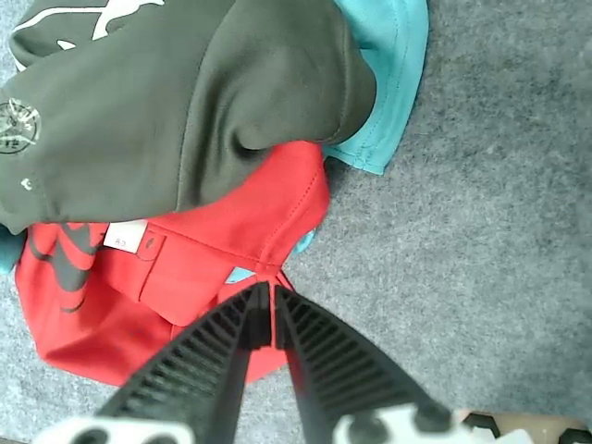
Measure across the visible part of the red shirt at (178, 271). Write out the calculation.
Actual span: about 16.6 cm
Opposite edges: (27, 321), (316, 227)
Span in pixels = sqrt((316 - 27)^2 + (321 - 227)^2) = 304 px
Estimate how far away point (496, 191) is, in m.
0.234
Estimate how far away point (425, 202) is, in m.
0.242
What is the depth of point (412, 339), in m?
0.255
